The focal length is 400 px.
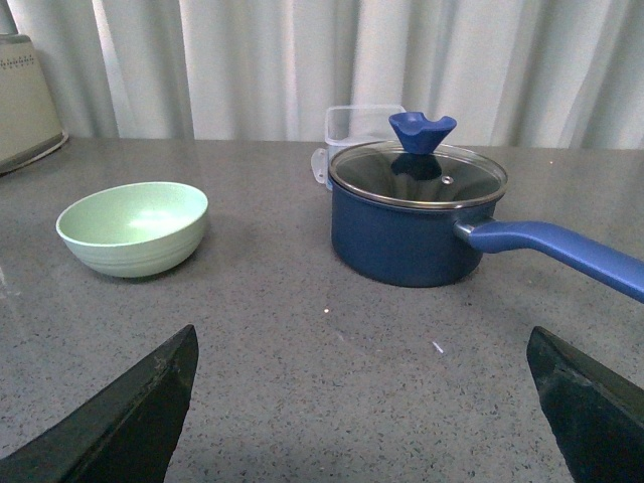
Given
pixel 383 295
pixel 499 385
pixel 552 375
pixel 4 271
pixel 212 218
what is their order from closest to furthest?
pixel 552 375
pixel 499 385
pixel 383 295
pixel 4 271
pixel 212 218

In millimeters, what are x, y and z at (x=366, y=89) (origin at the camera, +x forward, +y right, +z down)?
(704, 78, -278)

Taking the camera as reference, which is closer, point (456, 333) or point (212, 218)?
point (456, 333)

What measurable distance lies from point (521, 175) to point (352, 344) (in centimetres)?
47.3

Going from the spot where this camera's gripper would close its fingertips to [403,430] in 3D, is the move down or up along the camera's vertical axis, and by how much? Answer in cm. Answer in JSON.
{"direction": "down", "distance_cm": 9.1}

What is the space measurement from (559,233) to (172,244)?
0.304 metres

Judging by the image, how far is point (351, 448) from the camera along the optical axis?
236 mm

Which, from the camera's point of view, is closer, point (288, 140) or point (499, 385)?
point (499, 385)

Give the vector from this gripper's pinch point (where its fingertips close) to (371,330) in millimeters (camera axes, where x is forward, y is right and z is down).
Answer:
(222, 32, 45)

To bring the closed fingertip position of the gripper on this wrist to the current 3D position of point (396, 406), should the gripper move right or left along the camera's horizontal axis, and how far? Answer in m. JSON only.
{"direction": "right", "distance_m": 0.041}

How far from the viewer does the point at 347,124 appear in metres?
0.726

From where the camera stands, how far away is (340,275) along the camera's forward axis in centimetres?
39.0

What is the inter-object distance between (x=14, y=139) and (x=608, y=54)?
101.4 cm

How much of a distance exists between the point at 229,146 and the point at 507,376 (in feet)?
2.044

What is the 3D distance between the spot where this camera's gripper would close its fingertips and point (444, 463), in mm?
174

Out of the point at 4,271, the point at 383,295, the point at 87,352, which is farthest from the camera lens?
the point at 4,271

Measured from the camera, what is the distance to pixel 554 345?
0.296 feet

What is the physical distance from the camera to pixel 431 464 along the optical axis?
0.744 feet

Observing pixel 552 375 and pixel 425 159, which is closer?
pixel 552 375

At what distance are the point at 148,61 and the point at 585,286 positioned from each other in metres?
0.759

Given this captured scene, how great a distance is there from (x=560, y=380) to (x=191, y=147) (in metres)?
0.748

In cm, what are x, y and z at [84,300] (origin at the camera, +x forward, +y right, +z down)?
(35.4, -21.2, 4.8)

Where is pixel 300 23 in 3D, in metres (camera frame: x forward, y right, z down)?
(0.669, -0.037, -0.374)

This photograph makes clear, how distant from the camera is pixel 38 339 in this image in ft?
1.020

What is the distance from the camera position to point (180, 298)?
357 mm

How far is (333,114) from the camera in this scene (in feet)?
2.344

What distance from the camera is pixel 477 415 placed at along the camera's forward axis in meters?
0.255
